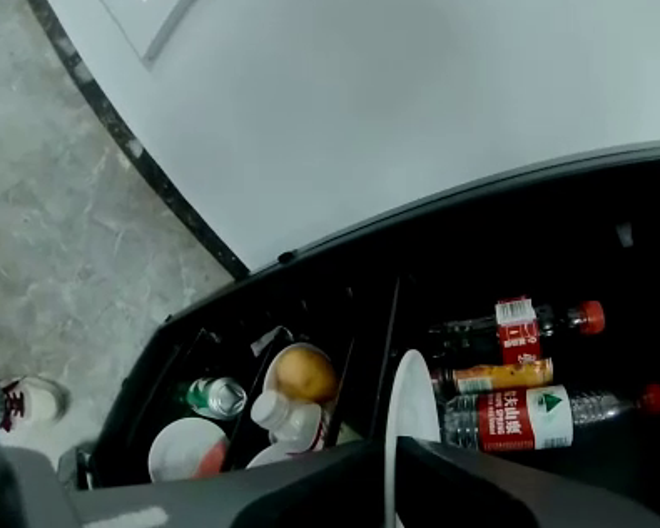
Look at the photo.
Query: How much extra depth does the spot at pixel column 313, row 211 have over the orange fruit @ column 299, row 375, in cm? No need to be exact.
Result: 32
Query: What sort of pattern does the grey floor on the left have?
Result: Marble-like veining
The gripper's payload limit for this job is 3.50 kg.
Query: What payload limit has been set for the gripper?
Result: 3.50 kg
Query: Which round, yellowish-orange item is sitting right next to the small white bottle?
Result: A fruit
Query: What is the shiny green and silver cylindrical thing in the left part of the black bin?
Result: It is a drink can.
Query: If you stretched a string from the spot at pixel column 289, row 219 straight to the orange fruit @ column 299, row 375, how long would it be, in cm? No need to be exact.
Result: 43
